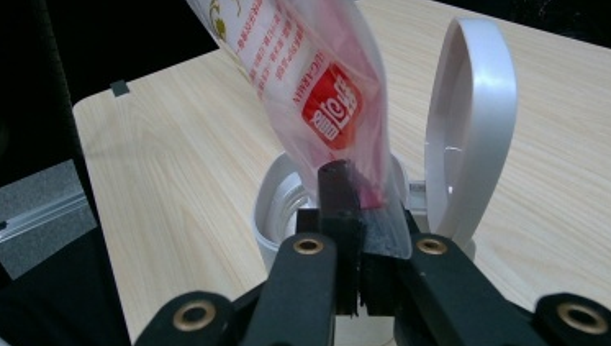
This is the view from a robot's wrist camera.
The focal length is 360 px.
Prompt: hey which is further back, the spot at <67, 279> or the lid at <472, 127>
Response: spot at <67, 279>

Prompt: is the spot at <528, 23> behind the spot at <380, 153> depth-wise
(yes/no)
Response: yes

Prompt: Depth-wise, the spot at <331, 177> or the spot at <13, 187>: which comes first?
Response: spot at <331, 177>

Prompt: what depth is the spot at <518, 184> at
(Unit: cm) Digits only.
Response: 29.3

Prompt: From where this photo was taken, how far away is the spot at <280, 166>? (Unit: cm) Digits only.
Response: 19.9

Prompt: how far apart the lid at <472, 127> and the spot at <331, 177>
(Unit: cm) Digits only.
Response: 4.2

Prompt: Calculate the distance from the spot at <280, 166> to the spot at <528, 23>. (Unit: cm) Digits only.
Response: 179.6

